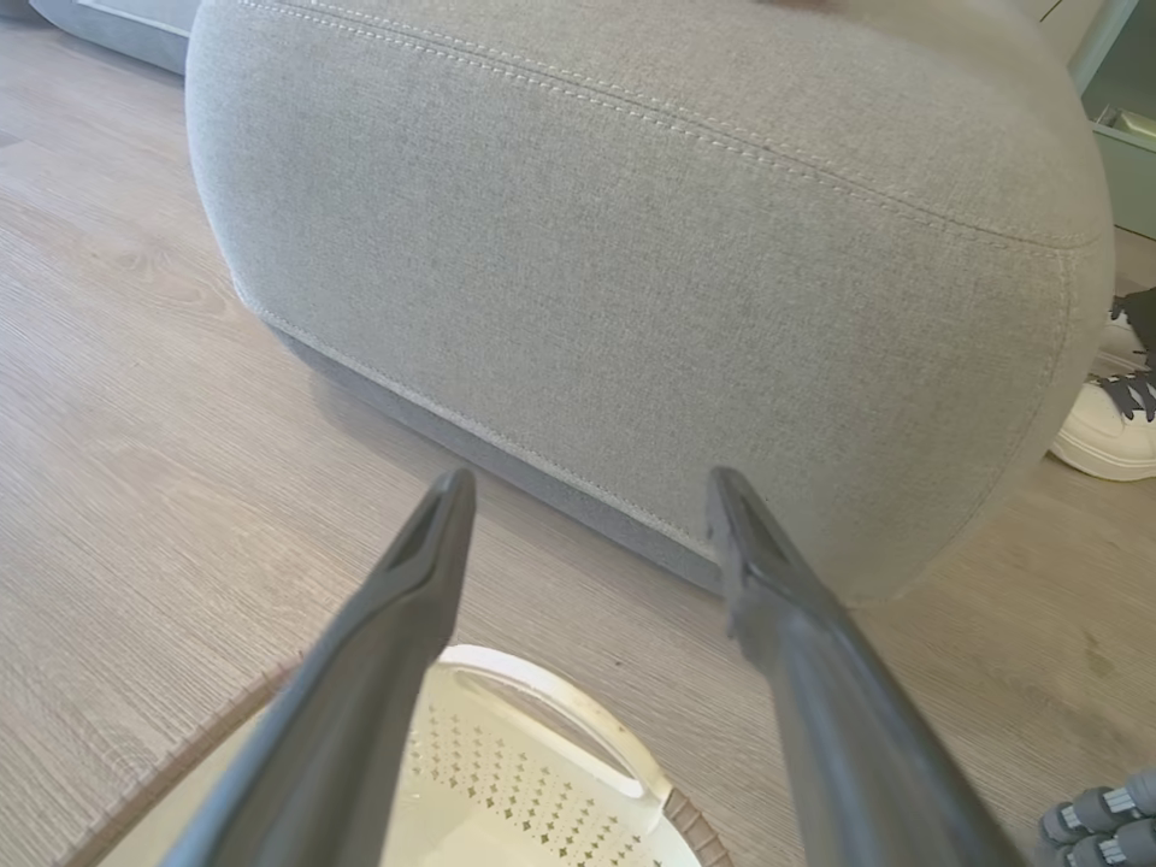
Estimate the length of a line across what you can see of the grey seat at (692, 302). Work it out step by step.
Real span ≈ 54.0 cm
Endpoints: (245, 302), (1108, 302)
Span in pixels = 1108 − 245 = 863 px
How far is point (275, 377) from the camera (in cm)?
56.8
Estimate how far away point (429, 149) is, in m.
0.30
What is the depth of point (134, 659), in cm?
37.4
